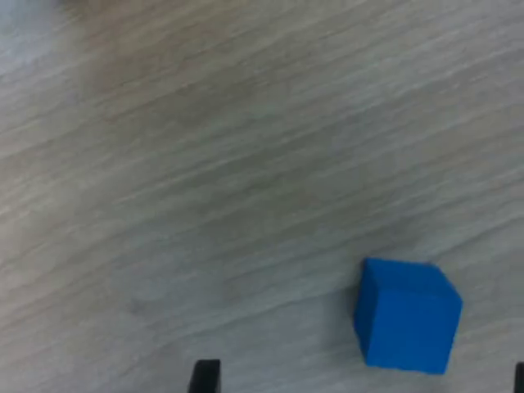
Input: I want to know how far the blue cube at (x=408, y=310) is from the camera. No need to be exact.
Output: Its depth is about 15 cm.
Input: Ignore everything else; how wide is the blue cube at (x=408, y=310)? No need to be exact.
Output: 3 cm or so.
